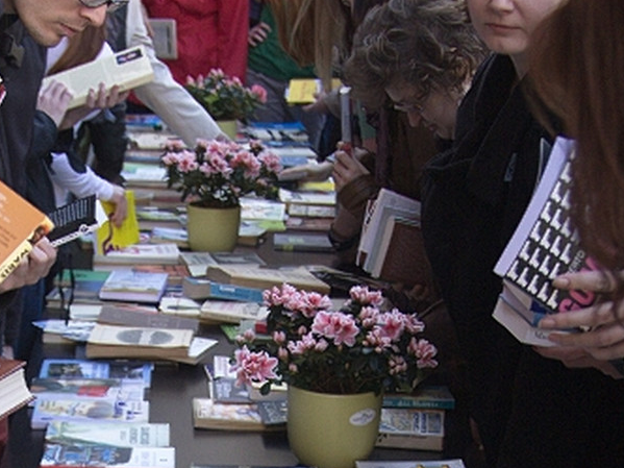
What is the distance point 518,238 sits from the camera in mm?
1746

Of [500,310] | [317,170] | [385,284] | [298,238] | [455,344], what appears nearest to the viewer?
[500,310]

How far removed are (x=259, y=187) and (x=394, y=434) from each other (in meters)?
1.50

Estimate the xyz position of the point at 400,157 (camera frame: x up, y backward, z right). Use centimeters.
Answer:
(21, -319, 25)

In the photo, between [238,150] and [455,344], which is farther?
[238,150]

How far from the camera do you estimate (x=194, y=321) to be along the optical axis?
2915 mm

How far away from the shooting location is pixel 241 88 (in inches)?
202

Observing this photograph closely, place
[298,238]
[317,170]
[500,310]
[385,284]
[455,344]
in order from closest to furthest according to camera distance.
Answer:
1. [500,310]
2. [455,344]
3. [385,284]
4. [298,238]
5. [317,170]

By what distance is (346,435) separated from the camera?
2.12 m

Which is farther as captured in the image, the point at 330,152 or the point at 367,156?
the point at 330,152

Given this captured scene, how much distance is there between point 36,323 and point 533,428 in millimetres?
1357

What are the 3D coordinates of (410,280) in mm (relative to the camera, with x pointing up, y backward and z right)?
(-121, -2896, 252)

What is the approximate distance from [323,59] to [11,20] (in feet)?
6.32

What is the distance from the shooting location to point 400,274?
9.42 feet

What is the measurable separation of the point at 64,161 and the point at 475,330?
6.13ft

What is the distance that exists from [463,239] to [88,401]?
88cm

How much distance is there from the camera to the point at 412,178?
126 inches

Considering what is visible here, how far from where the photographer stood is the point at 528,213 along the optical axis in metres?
1.75

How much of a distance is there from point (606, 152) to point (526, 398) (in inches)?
43.3

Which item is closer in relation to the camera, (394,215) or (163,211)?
(394,215)

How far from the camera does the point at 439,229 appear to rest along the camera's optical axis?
98.3 inches

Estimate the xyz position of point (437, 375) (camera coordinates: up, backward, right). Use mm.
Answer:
(-341, -2716, 299)

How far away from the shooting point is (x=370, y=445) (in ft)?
7.08
